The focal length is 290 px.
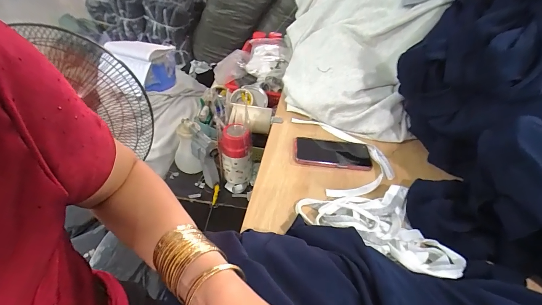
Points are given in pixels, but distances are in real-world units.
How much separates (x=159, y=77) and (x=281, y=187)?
3.528 ft

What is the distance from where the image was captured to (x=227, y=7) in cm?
199.4

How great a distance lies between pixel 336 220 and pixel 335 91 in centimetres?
30.6

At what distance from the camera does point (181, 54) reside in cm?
242.6

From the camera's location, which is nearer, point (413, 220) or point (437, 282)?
point (437, 282)

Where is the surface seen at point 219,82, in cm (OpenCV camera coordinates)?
(-21.5, -29.0, 119.6)

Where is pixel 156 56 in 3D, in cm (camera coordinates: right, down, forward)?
(-49.0, -41.1, 124.0)

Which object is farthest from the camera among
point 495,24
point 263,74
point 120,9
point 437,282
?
point 120,9

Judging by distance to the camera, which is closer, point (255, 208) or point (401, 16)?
point (255, 208)

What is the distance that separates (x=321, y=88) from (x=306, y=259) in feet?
1.382

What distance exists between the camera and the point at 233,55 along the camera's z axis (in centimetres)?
122.6

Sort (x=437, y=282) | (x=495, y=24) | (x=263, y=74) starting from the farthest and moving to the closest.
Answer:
(x=263, y=74) > (x=495, y=24) > (x=437, y=282)

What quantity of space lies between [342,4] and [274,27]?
1382 millimetres

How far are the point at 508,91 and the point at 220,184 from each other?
78.3 cm

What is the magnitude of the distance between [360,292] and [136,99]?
71.0 cm

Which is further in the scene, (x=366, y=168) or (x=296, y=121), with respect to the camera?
(x=296, y=121)

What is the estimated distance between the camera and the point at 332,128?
26.58 inches

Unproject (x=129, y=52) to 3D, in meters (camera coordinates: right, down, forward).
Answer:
(-0.607, -0.430, 1.244)

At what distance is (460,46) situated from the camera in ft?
1.619

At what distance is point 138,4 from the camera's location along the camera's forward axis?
2284 mm

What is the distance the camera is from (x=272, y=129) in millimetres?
669

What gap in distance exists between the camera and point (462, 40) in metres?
0.499

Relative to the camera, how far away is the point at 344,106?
2.077ft
